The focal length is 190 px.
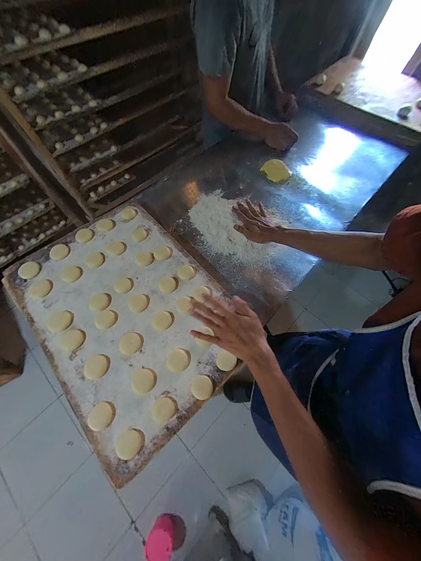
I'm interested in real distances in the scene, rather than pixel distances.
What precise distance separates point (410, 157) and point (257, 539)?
1.91m

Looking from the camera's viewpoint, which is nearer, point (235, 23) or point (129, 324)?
point (129, 324)

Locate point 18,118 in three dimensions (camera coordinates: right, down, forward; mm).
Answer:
(-1023, -867, 1026)

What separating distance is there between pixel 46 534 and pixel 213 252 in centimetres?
163.3

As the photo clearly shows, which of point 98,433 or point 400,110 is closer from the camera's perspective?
point 98,433

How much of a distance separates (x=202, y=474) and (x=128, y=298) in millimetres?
1200

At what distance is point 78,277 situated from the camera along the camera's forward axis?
53.4 centimetres

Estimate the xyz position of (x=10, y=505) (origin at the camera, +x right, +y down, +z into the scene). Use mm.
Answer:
(-1047, 1183, 1009)

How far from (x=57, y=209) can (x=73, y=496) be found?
1.80m

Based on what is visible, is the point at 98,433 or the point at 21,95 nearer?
the point at 98,433

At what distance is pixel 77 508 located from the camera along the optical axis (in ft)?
3.40

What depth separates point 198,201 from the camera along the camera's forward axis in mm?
699

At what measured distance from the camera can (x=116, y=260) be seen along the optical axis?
54.9 centimetres

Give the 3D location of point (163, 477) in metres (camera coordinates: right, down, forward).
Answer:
(-0.265, 1.107, 1.079)

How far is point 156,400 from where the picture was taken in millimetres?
412

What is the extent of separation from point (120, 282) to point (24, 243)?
5.071 ft

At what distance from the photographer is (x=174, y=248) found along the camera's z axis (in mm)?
565

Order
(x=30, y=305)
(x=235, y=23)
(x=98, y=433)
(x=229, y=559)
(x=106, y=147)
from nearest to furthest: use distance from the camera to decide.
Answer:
(x=98, y=433) → (x=30, y=305) → (x=235, y=23) → (x=229, y=559) → (x=106, y=147)

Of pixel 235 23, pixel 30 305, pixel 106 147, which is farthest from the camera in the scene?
pixel 106 147

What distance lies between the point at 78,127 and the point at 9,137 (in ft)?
1.27

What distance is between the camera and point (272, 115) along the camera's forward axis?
113.8cm

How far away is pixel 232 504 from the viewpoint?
3.286ft

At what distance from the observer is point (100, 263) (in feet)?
1.79
